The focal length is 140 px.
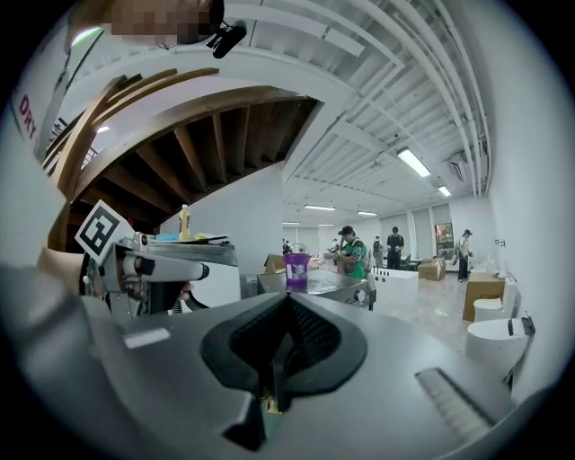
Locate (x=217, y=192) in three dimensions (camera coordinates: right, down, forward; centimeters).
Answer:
(-102.2, -47.2, 174.8)

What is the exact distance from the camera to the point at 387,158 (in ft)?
5.890

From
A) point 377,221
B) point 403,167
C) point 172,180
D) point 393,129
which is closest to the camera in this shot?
point 172,180

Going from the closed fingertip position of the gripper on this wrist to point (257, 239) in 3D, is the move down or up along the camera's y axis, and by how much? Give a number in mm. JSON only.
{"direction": "down", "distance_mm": 140}

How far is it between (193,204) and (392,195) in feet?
17.034

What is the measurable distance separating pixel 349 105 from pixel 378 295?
3568mm

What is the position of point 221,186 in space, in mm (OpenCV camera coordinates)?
(-978, -564, 1760)

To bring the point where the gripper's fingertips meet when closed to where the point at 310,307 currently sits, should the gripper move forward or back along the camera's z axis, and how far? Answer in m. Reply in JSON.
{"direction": "back", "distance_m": 0.027}

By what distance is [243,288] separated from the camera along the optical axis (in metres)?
1.746

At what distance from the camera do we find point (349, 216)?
5.120m

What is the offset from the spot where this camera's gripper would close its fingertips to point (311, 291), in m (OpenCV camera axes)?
(0.108, 0.265, 0.514)

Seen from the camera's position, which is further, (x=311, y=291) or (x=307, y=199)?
(x=307, y=199)

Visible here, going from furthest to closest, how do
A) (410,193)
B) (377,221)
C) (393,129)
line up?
1. (377,221)
2. (410,193)
3. (393,129)

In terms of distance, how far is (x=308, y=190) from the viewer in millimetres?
3733

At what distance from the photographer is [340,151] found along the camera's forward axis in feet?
6.809

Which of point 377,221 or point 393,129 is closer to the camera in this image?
point 393,129

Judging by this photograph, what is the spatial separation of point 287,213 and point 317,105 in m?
3.621

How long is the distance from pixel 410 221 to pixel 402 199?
918mm

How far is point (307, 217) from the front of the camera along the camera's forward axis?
4935 mm

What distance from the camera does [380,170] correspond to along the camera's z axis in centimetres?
251.9

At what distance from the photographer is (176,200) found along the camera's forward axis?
1.459 meters

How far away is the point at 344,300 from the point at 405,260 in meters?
4.588

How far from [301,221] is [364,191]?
2.342 meters

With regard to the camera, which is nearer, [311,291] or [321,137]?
[311,291]

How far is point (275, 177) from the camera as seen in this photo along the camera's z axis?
84.33 inches

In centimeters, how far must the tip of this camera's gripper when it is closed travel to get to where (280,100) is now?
130.6

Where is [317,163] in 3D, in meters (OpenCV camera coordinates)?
(0.527, -1.221, 2.497)
